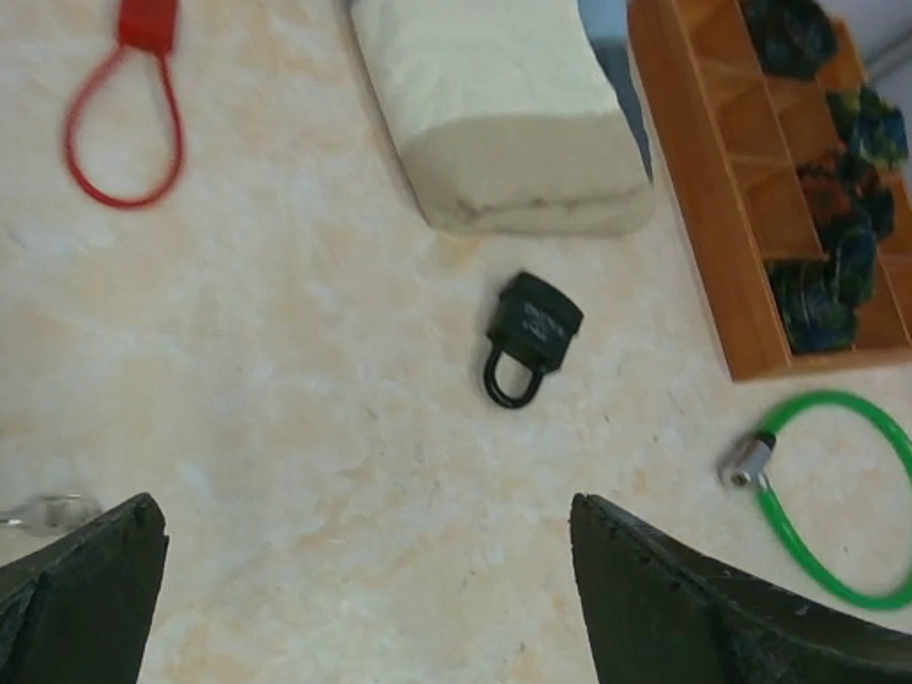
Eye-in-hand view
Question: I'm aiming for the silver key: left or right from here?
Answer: Left for the silver key.

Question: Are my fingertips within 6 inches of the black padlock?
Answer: no

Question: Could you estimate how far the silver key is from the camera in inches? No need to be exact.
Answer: I'd estimate 13 inches.

